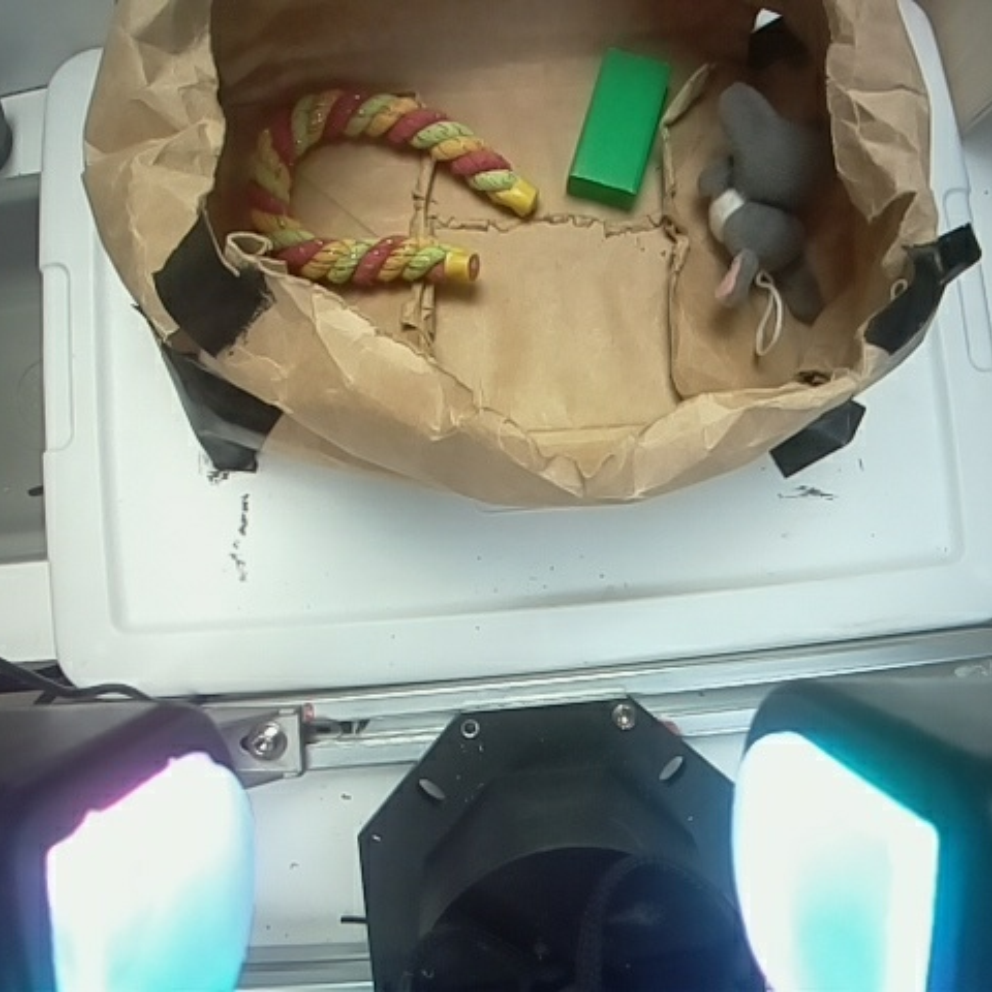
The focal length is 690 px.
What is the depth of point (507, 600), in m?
0.28
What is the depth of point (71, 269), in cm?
29.6
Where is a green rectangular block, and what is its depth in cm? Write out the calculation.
Location: (616, 129)
Endpoints: (598, 202), (641, 55)
Apparent size = √((641 - 598)² + (202 - 55)²) = 153 px
True size ≈ 6.6 cm
Depth = focal length · true size / apparent size = 690 · 6.6 / 153 = 29.8 cm
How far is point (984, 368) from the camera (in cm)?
28.8
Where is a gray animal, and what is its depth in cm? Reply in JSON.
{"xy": [765, 176], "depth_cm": 25.1}
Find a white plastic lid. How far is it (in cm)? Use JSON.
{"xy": [523, 569], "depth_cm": 28.5}
